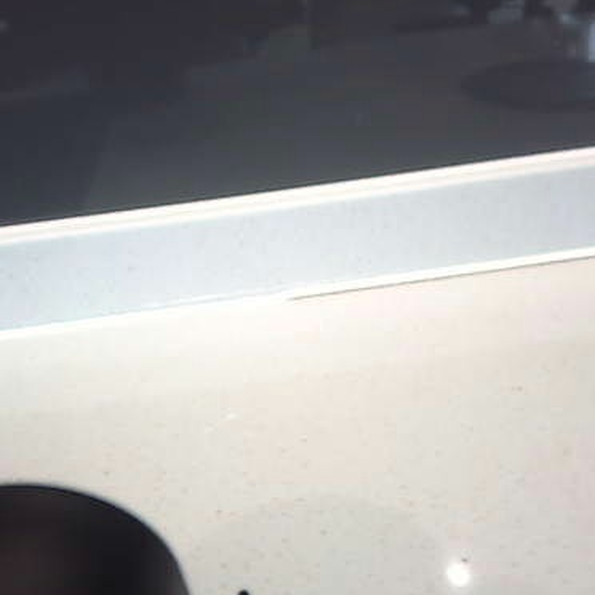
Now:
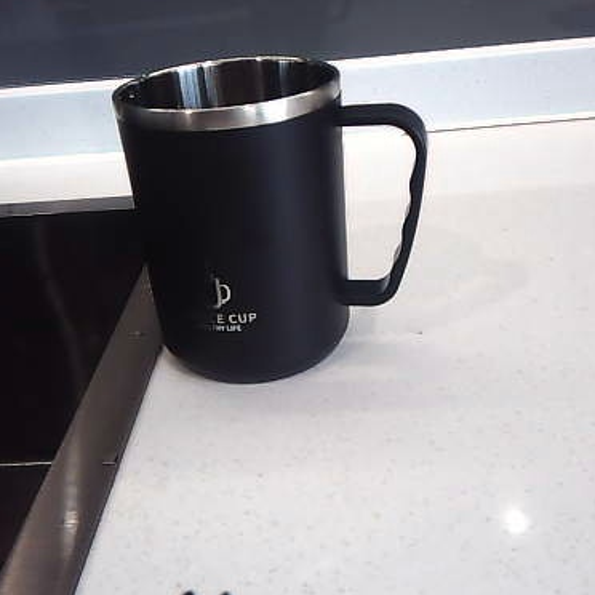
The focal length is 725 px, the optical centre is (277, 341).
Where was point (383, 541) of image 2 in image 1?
out of view
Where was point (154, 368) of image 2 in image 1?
out of view
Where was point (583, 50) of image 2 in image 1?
[530, 176]
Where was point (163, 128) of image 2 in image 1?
out of view
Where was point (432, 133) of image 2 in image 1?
[330, 295]
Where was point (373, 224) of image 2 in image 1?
[236, 544]
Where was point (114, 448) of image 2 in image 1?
out of view
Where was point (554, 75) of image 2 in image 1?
[492, 211]
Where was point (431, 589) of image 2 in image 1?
out of view
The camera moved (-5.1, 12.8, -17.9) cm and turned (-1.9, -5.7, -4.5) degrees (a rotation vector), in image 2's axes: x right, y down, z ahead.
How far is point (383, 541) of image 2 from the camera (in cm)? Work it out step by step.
Match in image 1: out of view, so can't triangulate
Depth by eye ≈ 22.0 cm
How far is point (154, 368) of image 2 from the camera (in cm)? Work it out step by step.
Match in image 1: out of view, so can't triangulate
Depth by eye ≈ 31.1 cm
